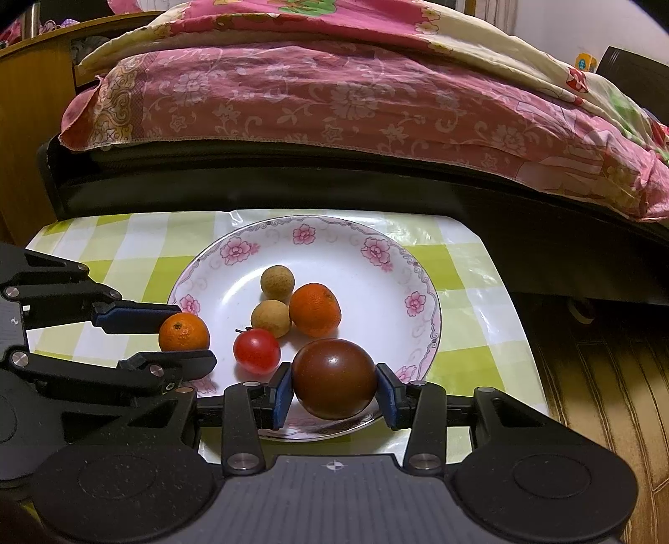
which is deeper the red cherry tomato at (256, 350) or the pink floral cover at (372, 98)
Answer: The pink floral cover
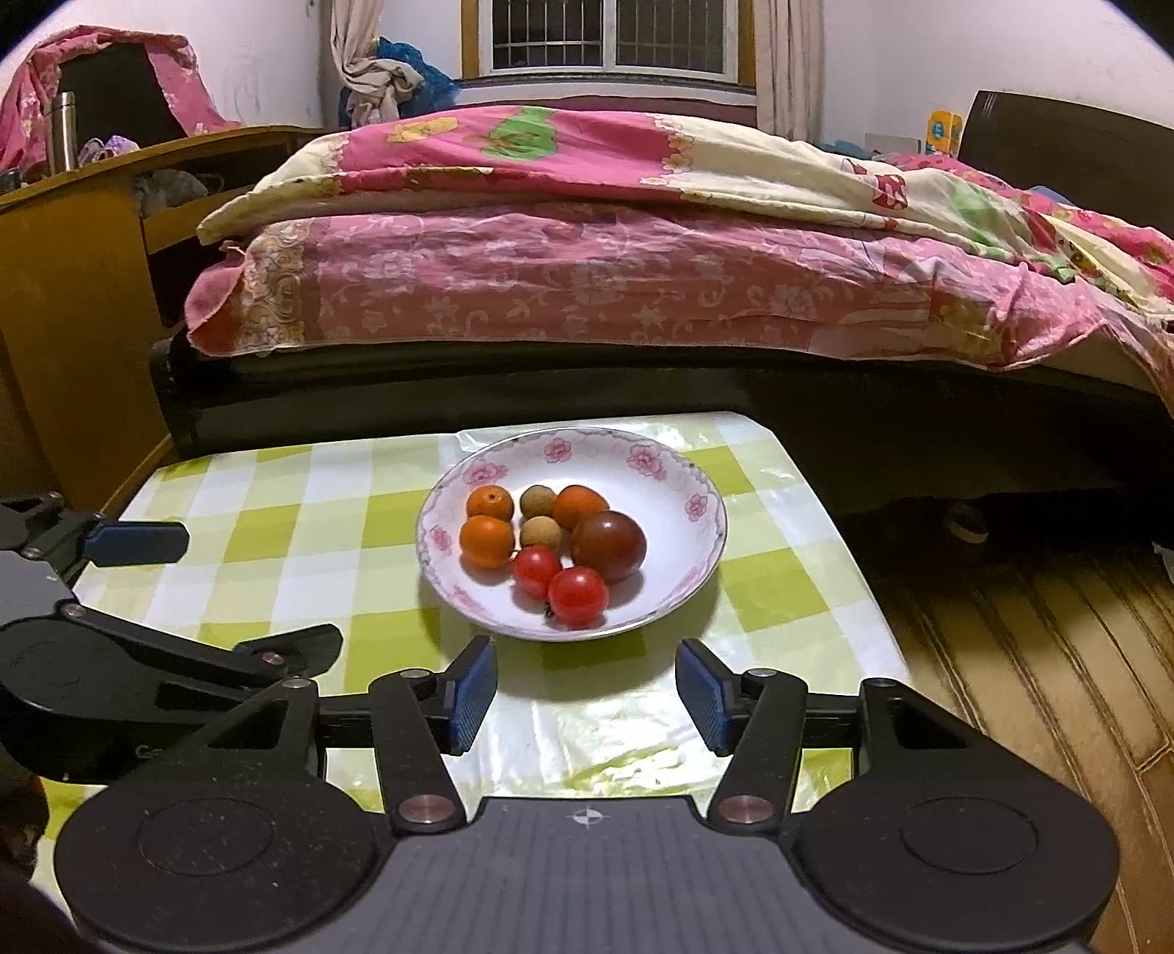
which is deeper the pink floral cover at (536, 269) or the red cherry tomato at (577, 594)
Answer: The pink floral cover
